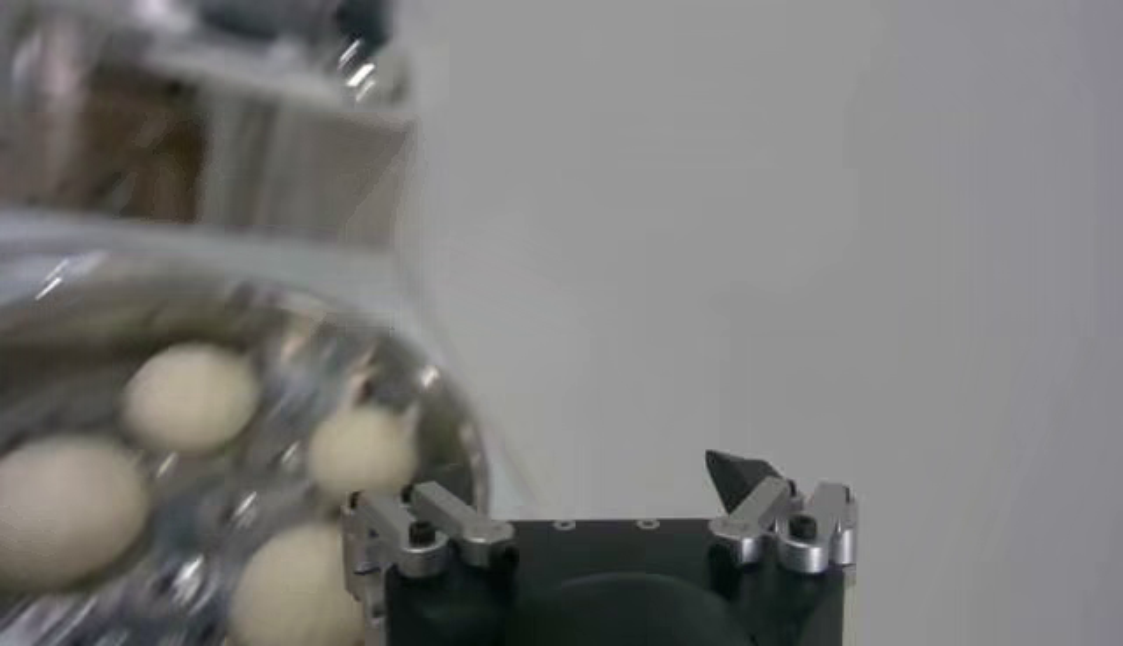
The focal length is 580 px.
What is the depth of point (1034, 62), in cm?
32.1
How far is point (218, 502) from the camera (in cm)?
36.4
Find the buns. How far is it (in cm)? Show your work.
Position in the image: (185, 395)
Edge pixels: (181, 451), (201, 342)
Span in the image = √((201 − 181)² + (451 − 342)²) = 111 px
Physical span ≈ 7.5 cm
Distance from the camera = focal length × physical span ÷ span in the image = 580 × 7.5 ÷ 111 = 39.2 cm
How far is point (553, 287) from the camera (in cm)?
65.4
